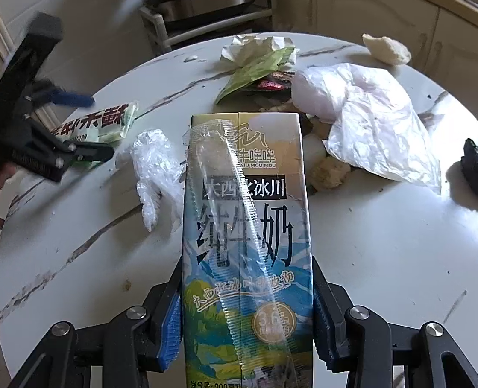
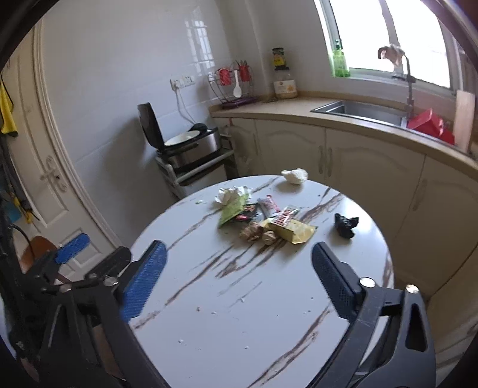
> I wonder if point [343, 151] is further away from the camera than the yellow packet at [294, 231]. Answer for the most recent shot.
Yes
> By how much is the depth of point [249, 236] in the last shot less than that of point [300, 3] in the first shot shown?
41.2 centimeters
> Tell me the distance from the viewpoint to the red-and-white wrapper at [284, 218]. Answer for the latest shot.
Approx. 37.3 centimeters
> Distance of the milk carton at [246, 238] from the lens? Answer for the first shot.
Approx. 9.5 centimeters
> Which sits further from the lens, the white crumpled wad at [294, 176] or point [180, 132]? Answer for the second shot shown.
Point [180, 132]
